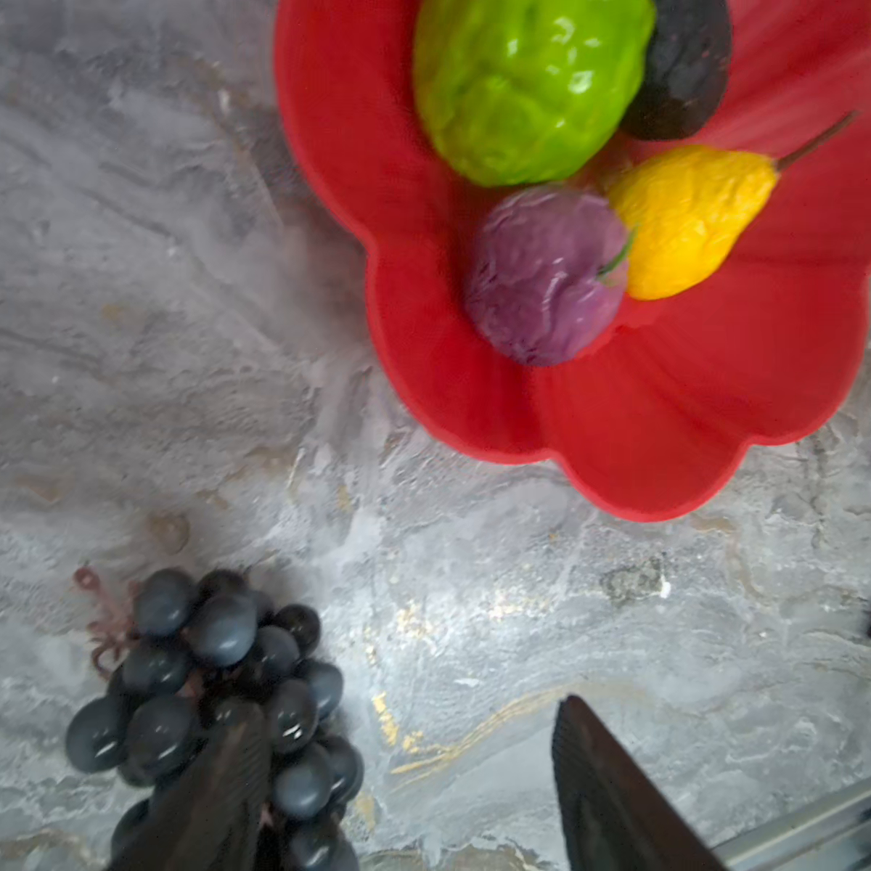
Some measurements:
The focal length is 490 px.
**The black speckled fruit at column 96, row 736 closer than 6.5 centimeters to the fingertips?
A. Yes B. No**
B

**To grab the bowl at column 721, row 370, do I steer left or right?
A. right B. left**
A

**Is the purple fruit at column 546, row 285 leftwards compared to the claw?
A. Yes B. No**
B

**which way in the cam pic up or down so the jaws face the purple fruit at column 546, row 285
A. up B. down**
A

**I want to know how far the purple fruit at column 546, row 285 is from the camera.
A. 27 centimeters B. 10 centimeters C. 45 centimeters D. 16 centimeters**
D

